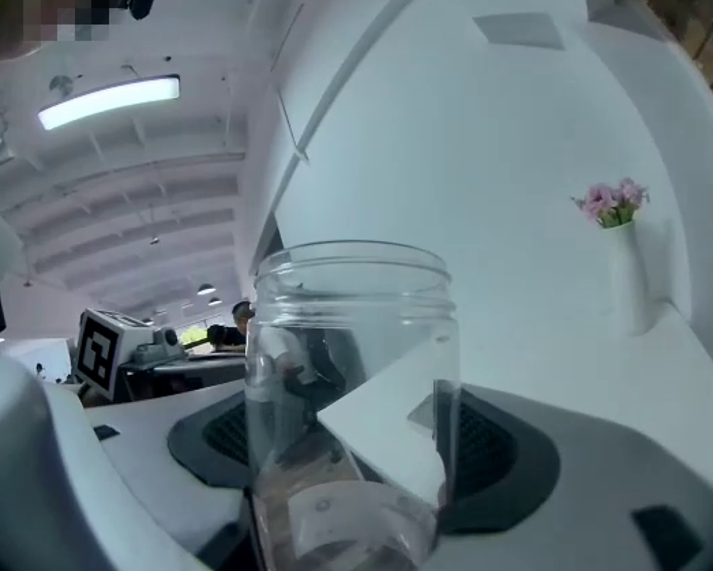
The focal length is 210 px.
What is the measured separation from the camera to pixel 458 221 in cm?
64.8

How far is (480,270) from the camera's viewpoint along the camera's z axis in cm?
63.7

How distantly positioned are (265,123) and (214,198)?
2258mm

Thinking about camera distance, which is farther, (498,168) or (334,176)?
(334,176)

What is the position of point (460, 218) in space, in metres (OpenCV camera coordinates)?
(0.357, -0.227, 0.641)

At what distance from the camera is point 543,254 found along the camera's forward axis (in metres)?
0.465

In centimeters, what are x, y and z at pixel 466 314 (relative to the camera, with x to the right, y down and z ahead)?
(41.7, 11.2, 72.4)

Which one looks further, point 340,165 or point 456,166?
point 340,165

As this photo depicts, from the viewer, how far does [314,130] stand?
113.0 centimetres

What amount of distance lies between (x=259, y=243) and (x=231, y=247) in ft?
10.697

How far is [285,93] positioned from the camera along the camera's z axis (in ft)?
3.919

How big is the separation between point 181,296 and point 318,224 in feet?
21.557

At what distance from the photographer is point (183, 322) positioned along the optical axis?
5.843 m

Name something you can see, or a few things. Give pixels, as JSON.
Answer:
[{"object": "cup", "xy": [353, 401]}]

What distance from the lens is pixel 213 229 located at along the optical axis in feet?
13.999

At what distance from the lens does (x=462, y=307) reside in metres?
0.731

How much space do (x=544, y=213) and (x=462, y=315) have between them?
0.452 m
